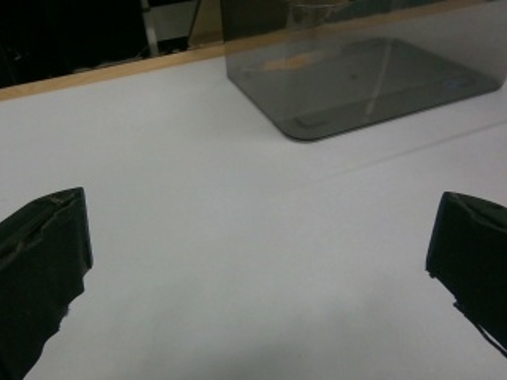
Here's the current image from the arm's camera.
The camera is 0.156 metres above the table.
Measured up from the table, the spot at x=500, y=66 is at 0.025 metres.
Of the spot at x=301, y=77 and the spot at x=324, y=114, the spot at x=301, y=77 is higher.
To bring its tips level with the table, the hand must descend 0.074 metres.
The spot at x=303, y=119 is 0.021 metres above the table.
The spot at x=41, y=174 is 0.000 metres above the table.
